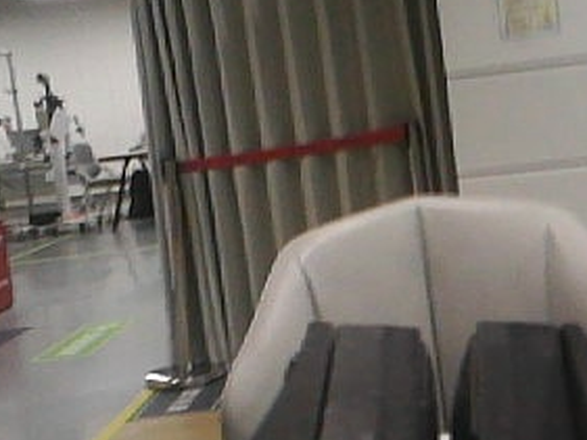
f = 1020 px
camera to the spot at (x=362, y=305) distance pls -> Roughly 116.6 cm.
camera to the spot at (x=410, y=255) distance pls -> Roughly 119.4 cm.
camera to the spot at (x=517, y=276) distance pls -> Roughly 115.1 cm.
camera to the spot at (x=389, y=413) distance pls -> Roughly 9.6 cm.
camera to the spot at (x=517, y=238) distance pls -> Roughly 116.6 cm.
